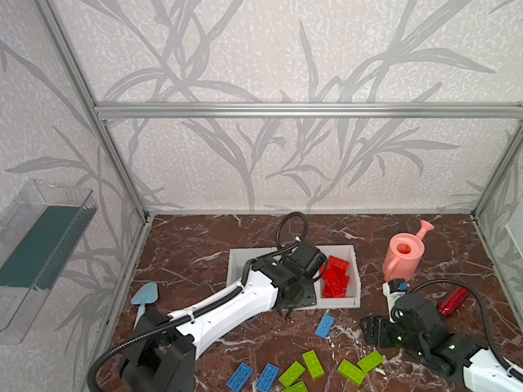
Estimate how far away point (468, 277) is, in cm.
106.7
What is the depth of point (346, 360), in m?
0.883
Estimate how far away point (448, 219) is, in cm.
121.9
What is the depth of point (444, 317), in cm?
94.5
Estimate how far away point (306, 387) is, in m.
0.837
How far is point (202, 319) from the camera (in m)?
0.496
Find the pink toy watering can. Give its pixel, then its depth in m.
(402, 260), 0.969 m
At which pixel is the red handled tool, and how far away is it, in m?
(456, 298), 0.974 m
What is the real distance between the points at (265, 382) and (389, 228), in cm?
65.4
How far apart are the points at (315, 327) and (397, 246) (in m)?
0.321
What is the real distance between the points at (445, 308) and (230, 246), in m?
0.671
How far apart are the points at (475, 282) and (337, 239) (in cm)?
43.5
